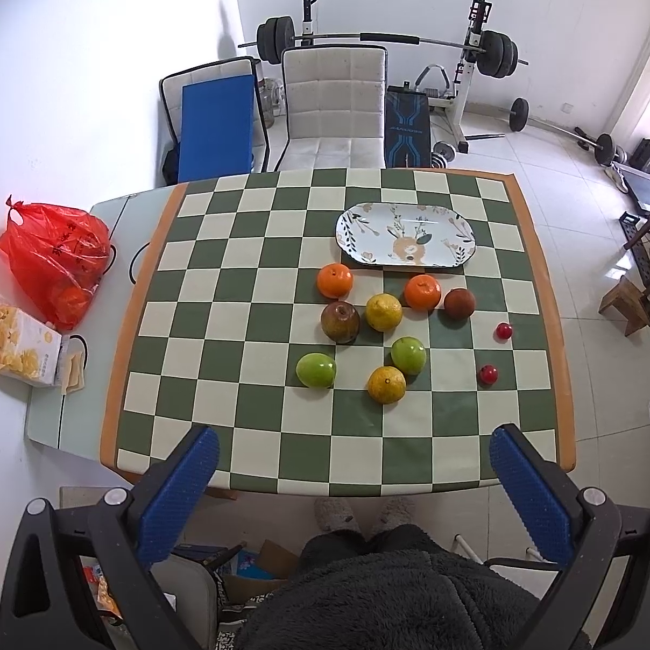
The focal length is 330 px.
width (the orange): 0.06 m
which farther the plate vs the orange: the plate
